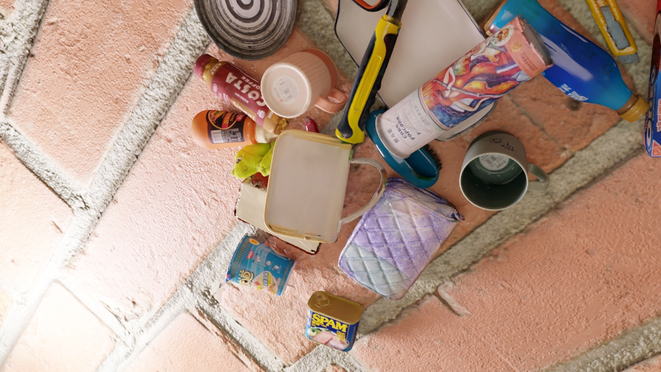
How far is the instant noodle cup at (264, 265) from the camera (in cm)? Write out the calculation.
Endpoints: (232, 256), (288, 279)
True size ≈ 11.3 cm
Size in pixels = √((288 − 232)² + (279 − 256)²) = 61 px
Focal length ≈ 470 px
Depth = focal length × true size ÷ size in pixels = 470 × 11.3 ÷ 61 = 87.1 cm
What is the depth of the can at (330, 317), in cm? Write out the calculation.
Endpoints: (307, 311), (357, 328)
True size ≈ 10.1 cm
Size in pixels = √((357 − 307)² + (328 − 311)²) = 53 px
Depth = focal length × true size ÷ size in pixels = 470 × 10.1 ÷ 53 = 89.6 cm
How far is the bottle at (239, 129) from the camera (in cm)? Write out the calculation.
Endpoints: (192, 135), (276, 135)
True size ≈ 14.2 cm
Size in pixels = 276 − 192 = 84 px
Depth = focal length × true size ÷ size in pixels = 470 × 14.2 ÷ 84 = 79.5 cm
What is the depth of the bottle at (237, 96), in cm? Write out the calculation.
Endpoints: (196, 60), (288, 125)
True size ≈ 17.9 cm
Size in pixels = √((288 − 196)² + (125 − 60)²) = 113 px
Depth = focal length × true size ÷ size in pixels = 470 × 17.9 ÷ 113 = 74.5 cm
